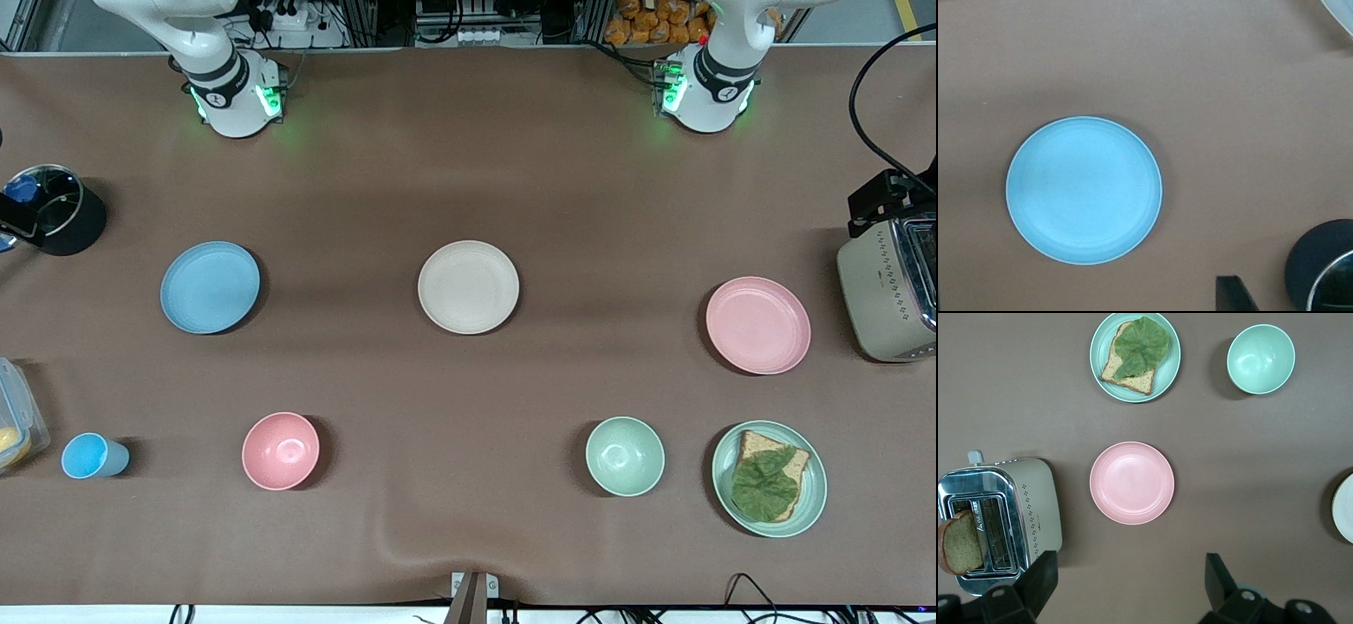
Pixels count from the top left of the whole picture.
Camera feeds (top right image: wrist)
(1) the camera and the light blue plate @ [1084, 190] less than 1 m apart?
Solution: Yep.
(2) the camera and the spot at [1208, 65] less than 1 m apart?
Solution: Yep.
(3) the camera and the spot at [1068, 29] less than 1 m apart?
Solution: Yep.
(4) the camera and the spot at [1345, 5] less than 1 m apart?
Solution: Yep.
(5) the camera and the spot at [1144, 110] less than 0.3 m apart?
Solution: Nope.
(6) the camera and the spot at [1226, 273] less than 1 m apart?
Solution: Yep.
